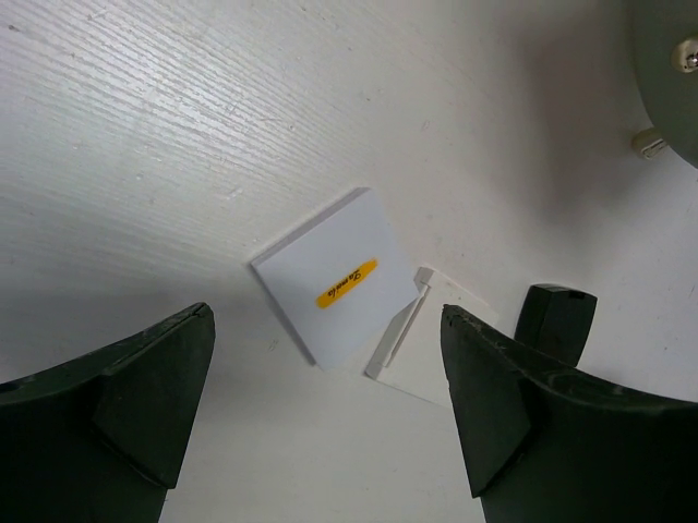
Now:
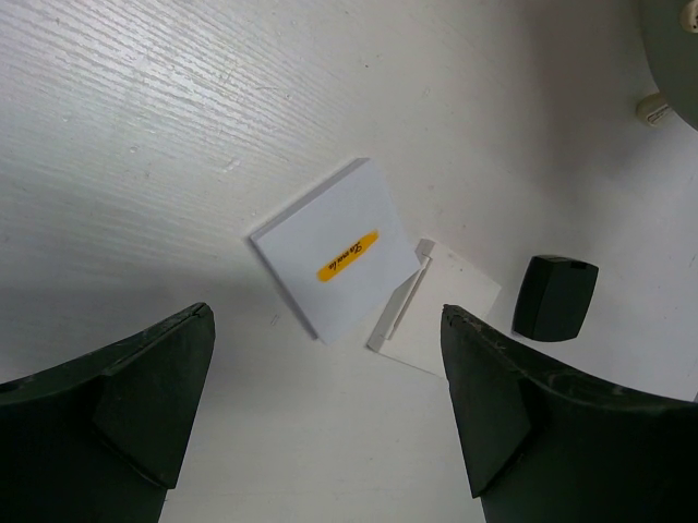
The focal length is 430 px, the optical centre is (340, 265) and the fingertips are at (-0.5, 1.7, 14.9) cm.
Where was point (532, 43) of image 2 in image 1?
[530, 79]
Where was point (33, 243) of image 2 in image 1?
[37, 266]
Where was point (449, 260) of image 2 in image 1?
[448, 289]
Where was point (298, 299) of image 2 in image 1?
[296, 325]
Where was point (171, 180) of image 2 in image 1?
[175, 206]
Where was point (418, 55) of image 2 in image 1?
[418, 89]
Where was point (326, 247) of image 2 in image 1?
[325, 274]
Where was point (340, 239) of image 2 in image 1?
[339, 266]
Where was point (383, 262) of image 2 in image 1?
[381, 289]
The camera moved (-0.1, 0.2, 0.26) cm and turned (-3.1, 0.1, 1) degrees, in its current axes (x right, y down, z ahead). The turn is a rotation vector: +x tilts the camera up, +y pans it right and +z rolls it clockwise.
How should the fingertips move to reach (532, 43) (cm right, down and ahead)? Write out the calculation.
Match in image 1: (530, 79)
Lens distortion: small
With the camera's turn undone = (530, 79) rotated by (3.1, -0.1, -1) degrees = (530, 47)
Shift in y = 47 - 43 = 4 px, too small to triangulate
Depth by eye: about 27.0 cm
Right of the camera: about 12.2 cm
Down from the camera: about -14.2 cm
From the fingertips = (right, down, depth) - fingertips = (12.2, -14.2, 27.0) - (-0.5, 1.7, 14.9) = (12.7, -15.9, 12.1) cm
Between the fingers? no
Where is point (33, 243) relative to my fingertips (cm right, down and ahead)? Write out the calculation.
Match in image 1: (37, 266)
Lens distortion: small
With the camera's turn undone = (37, 266) rotated by (3.1, -0.1, -1) degrees = (35, 248)
Shift in y = 248 - 243 = 5 px, too small to triangulate
Depth by eye: about 17.0 cm
Right of the camera: about -12.3 cm
Down from the camera: about -0.9 cm
From the fingertips = (right, down, depth) - fingertips = (-12.3, -0.9, 17.0) - (-0.5, 1.7, 14.9) = (-11.8, -2.6, 2.1) cm
Between the fingers? no
